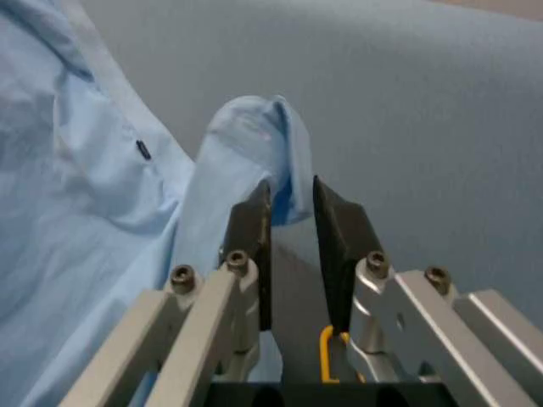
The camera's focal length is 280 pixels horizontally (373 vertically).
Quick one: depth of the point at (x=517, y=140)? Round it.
35 cm
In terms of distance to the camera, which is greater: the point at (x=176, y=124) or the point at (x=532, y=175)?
the point at (x=176, y=124)
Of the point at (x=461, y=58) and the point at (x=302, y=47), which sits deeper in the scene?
the point at (x=302, y=47)
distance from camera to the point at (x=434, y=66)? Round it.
38 cm
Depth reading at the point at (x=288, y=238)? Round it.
59 cm
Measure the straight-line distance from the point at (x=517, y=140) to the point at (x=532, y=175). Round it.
4 cm
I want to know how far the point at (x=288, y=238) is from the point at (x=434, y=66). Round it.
35 cm
